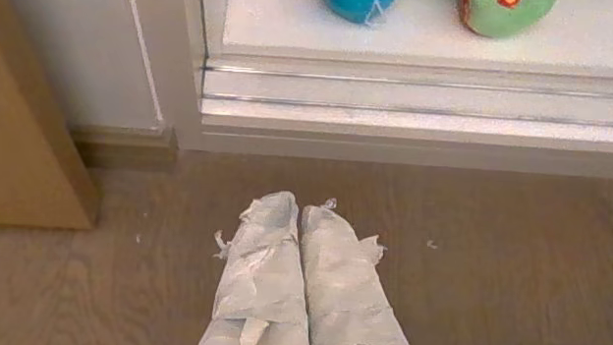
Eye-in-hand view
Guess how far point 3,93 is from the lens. I'd say 0.50 m.
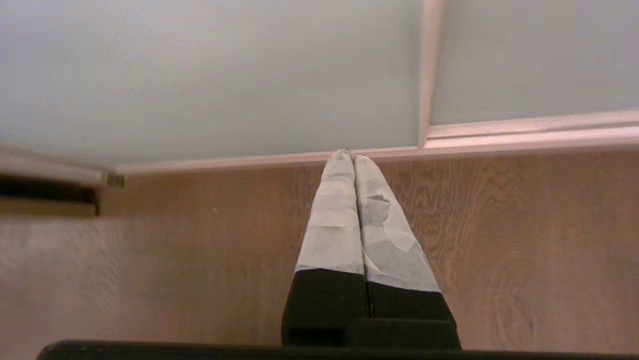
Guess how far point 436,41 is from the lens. I'd say 0.29 m.
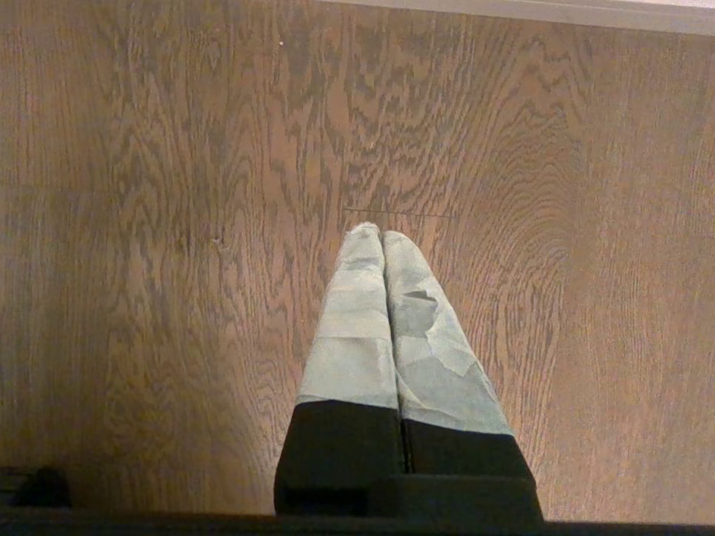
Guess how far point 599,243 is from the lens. I'd say 0.56 m.
